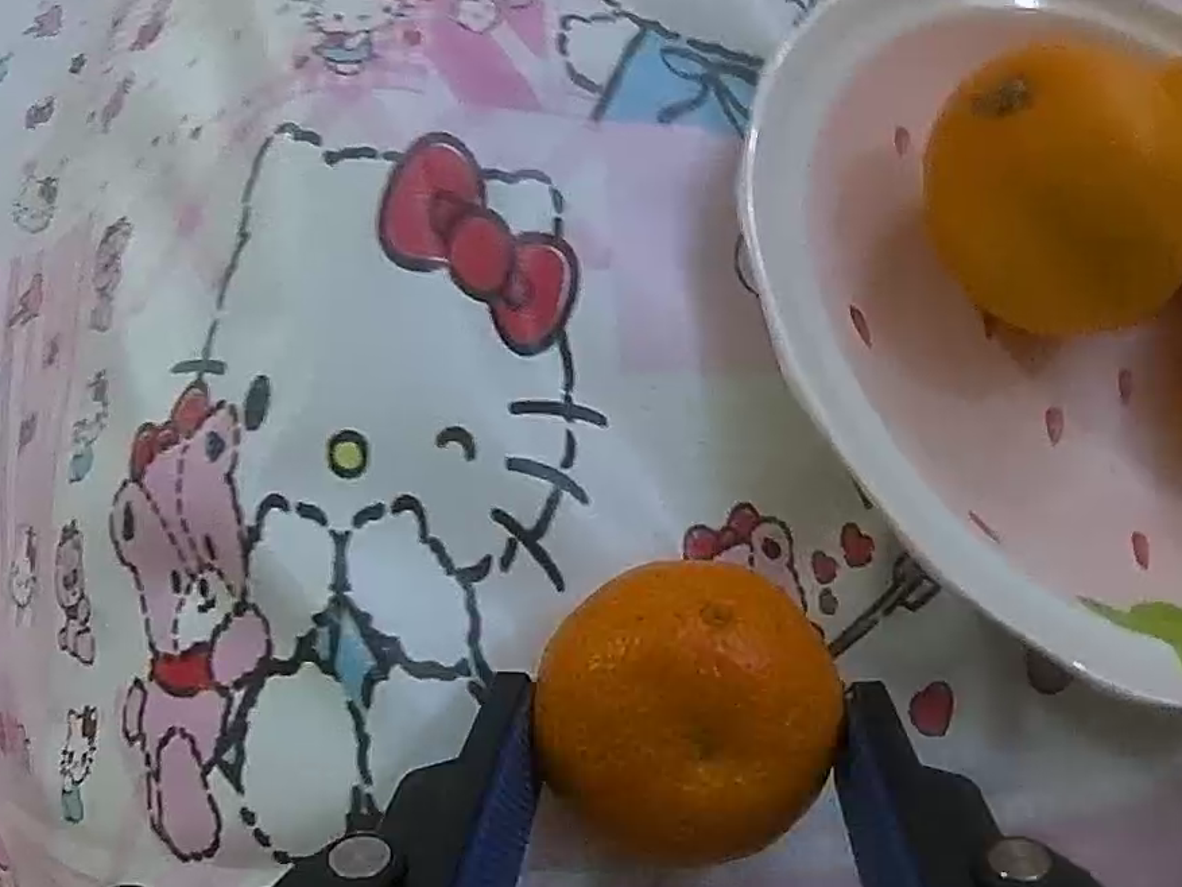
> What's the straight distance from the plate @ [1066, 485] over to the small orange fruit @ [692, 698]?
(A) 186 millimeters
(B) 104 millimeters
B
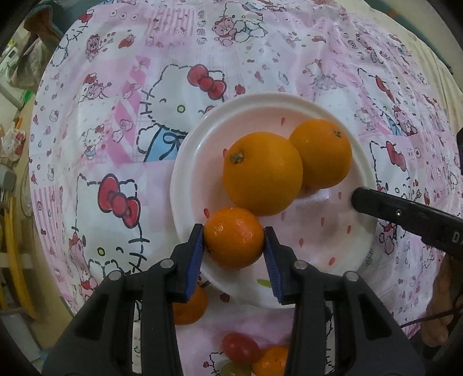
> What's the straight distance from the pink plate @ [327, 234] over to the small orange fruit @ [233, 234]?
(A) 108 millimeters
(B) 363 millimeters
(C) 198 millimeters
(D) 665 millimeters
A
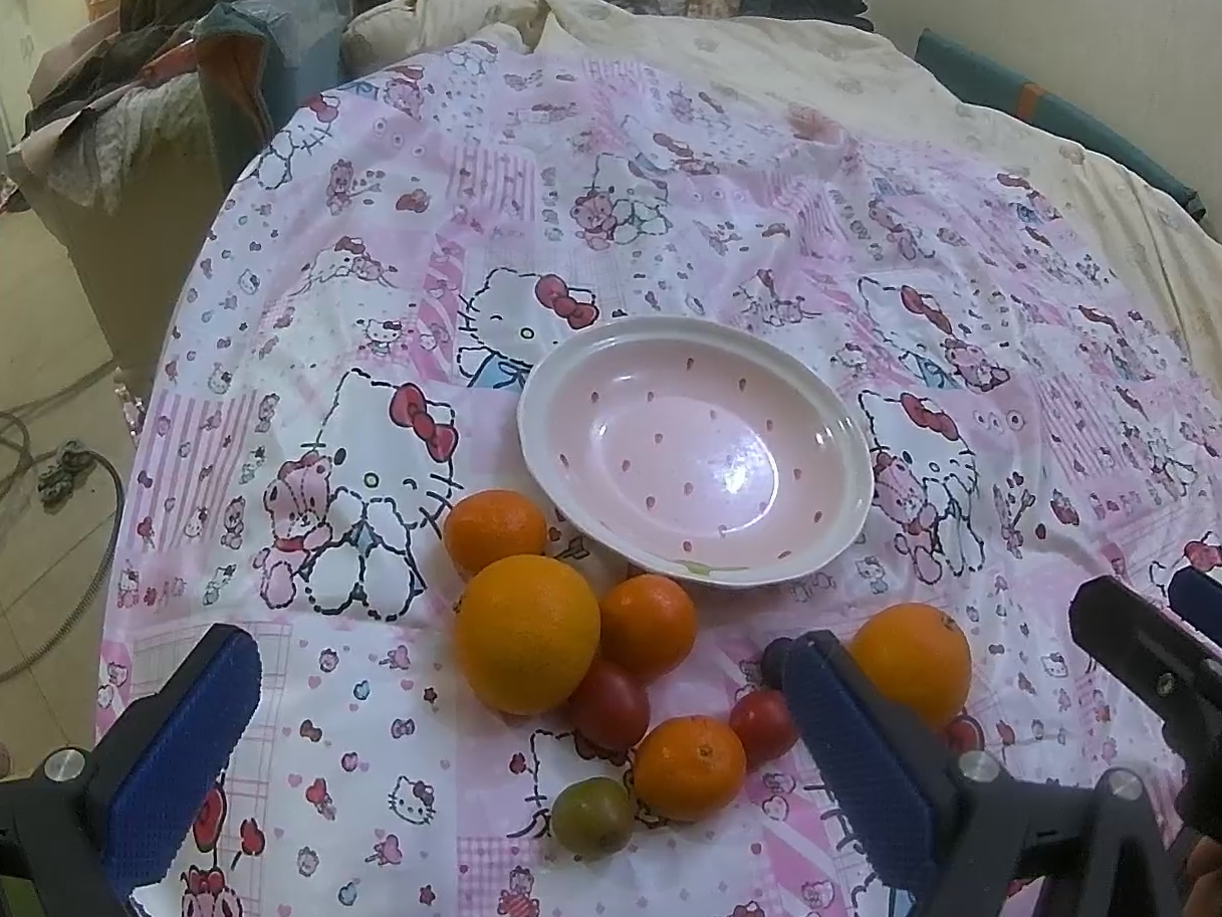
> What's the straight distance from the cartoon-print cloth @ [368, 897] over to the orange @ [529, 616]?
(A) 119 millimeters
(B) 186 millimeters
A
